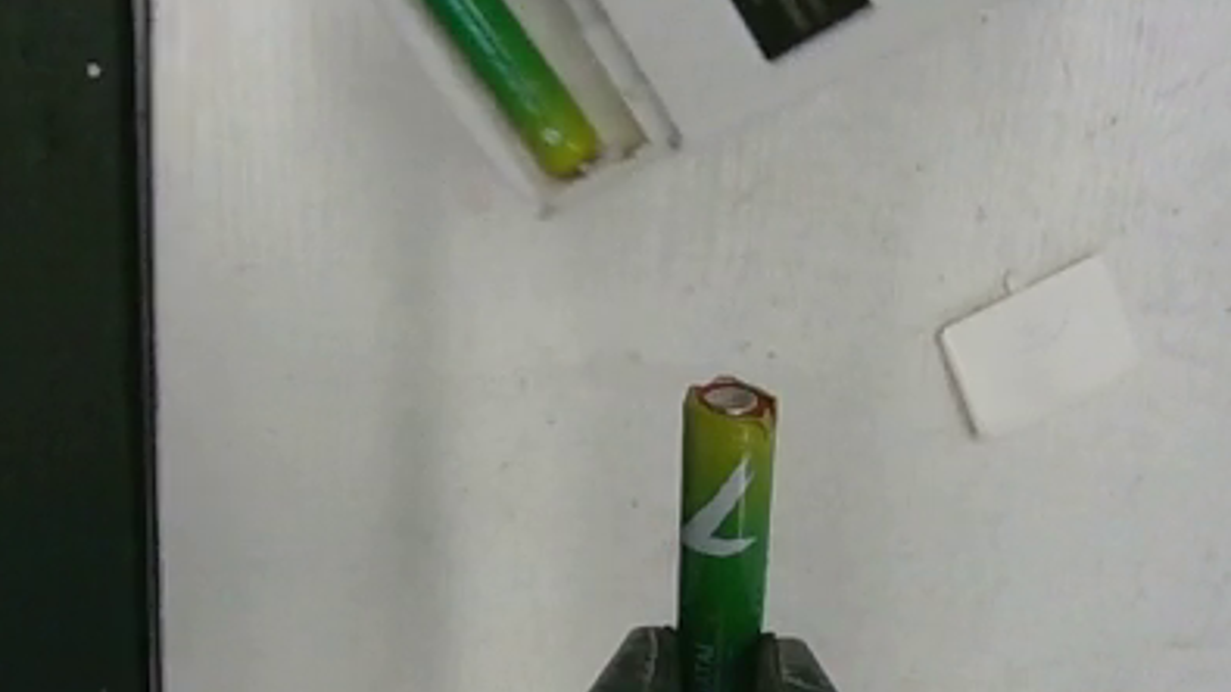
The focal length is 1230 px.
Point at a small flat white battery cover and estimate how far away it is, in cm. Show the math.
Location: (1042, 344)
Opposite edges: (956, 390), (1125, 310)
Span in pixels = √((1125 - 956)² + (390 - 310)²) = 187 px
Real span ≈ 5.0 cm
Distance = focal length × real span / span in pixels = 1230 × 5.0 / 187 = 32.9 cm
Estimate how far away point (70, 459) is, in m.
0.27
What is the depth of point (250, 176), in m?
0.26
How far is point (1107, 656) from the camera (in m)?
0.36
